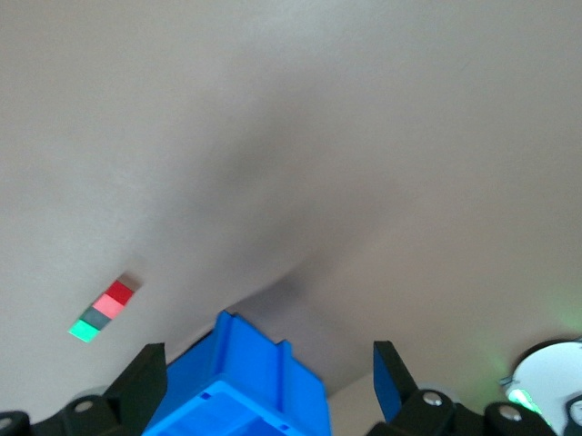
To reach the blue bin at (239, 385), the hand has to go left.
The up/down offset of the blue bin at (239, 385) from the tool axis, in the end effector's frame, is 7.3 in down.
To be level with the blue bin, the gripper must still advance 10.5 in.
